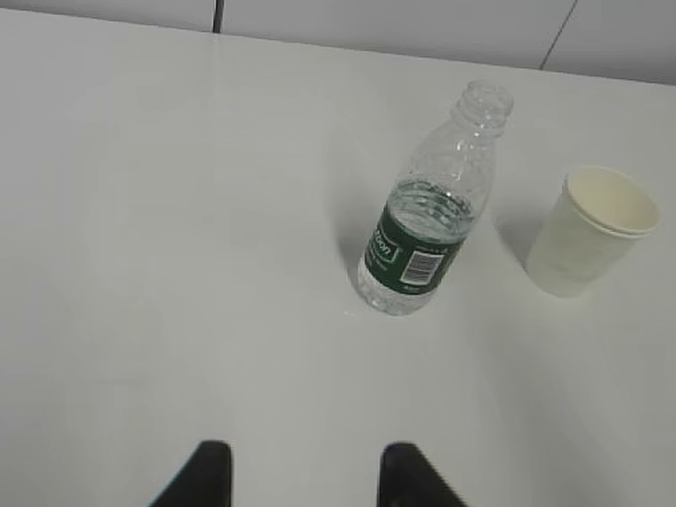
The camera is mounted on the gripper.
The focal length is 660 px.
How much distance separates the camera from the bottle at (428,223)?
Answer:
402 mm
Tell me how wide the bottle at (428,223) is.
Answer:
57 mm
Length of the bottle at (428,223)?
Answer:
167 mm
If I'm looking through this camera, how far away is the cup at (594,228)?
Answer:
458 mm
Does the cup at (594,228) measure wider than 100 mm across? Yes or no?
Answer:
No
